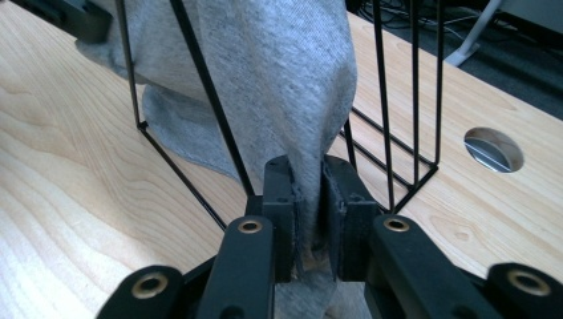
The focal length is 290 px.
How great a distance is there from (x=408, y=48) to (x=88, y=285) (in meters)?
0.369

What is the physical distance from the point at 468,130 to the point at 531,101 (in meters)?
1.388

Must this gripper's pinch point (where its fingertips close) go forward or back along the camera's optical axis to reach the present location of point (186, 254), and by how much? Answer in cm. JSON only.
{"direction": "forward", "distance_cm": 7.3}

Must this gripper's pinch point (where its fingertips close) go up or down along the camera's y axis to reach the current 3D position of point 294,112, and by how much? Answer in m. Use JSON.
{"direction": "up", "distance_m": 0.020}

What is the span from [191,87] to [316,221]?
11.8cm

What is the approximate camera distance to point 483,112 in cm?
27.9

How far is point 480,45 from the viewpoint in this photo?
148.7 centimetres

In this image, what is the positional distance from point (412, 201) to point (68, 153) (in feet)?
0.880

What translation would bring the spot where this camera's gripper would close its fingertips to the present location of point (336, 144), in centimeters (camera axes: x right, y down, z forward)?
(3.9, -1.9, 13.5)

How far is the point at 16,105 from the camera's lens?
0.249 meters

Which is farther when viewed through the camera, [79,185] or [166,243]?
[79,185]

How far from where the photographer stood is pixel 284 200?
0.078 metres

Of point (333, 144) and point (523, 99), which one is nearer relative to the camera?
point (333, 144)

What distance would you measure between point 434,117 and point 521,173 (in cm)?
8.2

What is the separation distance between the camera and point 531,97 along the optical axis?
127.9cm

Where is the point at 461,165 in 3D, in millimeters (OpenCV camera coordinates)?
(151, 5, 240)

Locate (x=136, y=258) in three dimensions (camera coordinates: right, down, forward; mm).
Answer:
(-92, 63, 182)

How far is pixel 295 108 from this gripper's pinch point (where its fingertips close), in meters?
0.036

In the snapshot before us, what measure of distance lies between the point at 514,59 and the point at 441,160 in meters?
1.658

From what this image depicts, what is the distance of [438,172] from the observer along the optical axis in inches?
9.26

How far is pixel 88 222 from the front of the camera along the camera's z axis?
0.193m

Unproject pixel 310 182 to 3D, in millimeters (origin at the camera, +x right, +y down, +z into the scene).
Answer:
(9, 7, 90)

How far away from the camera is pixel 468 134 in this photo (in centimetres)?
26.7

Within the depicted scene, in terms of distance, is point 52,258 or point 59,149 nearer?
point 52,258

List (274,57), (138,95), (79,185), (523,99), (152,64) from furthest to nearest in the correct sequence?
(523,99) → (138,95) → (79,185) → (152,64) → (274,57)

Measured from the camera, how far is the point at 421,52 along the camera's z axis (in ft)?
1.073

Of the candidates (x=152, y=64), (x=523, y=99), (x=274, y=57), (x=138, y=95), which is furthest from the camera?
(x=523, y=99)
